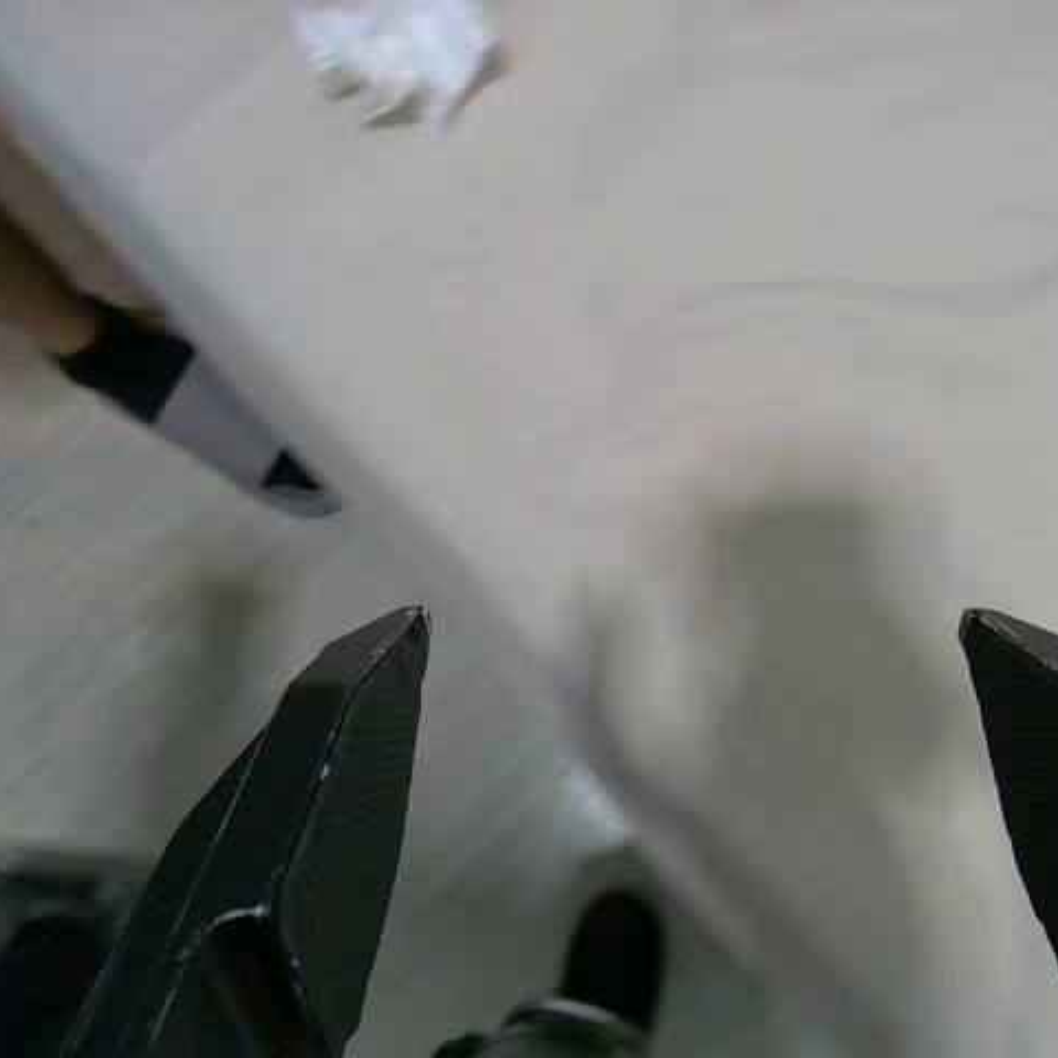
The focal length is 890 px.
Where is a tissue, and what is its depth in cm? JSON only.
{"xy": [400, 49], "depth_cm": 30.0}
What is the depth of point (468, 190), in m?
0.281
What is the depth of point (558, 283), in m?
0.266
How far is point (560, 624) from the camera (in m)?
0.235
